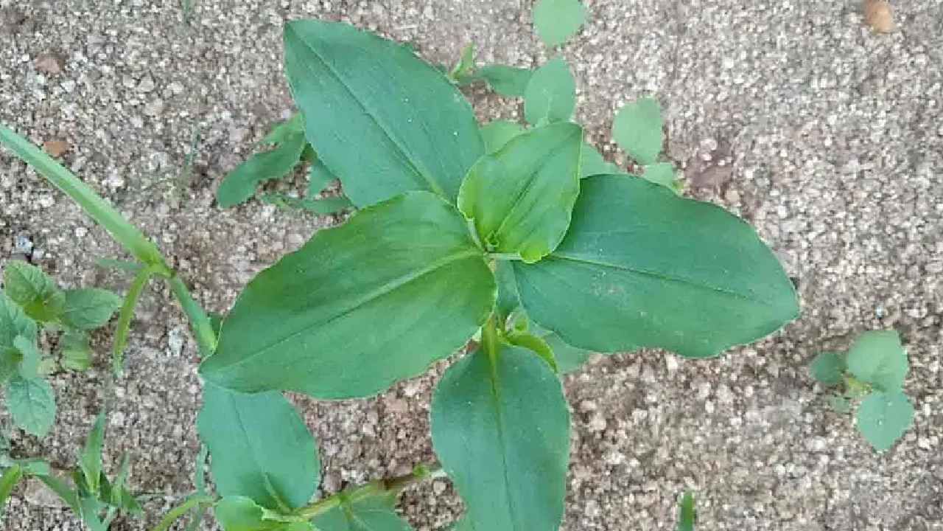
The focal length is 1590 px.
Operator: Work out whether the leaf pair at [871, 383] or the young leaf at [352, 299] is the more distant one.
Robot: the leaf pair
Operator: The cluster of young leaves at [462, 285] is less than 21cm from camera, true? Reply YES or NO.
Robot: NO
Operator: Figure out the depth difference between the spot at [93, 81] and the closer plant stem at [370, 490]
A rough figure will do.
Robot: 6cm
